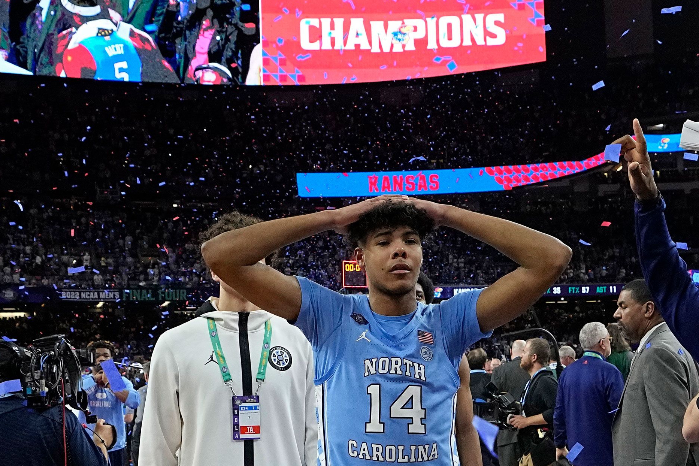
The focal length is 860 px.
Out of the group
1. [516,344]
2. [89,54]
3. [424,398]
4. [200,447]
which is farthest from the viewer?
[89,54]

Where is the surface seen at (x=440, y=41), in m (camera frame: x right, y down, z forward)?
(3.30, -6.94, 31.29)

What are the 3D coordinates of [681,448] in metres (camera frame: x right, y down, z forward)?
(1.60, 1.04, 4.16)

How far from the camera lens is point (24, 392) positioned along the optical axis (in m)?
3.65

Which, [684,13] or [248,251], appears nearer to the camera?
[248,251]

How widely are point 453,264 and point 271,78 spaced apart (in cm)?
939

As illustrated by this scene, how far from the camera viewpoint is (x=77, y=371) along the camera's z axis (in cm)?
395

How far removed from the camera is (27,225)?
28766mm

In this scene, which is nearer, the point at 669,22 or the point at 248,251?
the point at 248,251

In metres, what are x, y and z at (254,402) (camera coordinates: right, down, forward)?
(-0.35, 0.61, 3.12)

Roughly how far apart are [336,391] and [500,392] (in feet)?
20.4

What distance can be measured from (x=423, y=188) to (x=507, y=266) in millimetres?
4009

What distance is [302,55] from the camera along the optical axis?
31347 mm

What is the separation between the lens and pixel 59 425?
3672 millimetres

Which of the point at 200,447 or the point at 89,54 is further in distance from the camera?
the point at 89,54

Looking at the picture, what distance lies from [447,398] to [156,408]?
1165 millimetres

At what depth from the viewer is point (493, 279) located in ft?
95.6

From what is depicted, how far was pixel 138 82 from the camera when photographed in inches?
1159

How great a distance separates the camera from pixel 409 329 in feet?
8.62

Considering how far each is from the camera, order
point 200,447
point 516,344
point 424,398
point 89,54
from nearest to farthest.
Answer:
point 424,398 → point 200,447 → point 516,344 → point 89,54

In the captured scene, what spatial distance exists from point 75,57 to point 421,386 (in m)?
28.8

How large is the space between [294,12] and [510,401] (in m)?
25.2

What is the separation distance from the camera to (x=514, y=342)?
29.8 feet
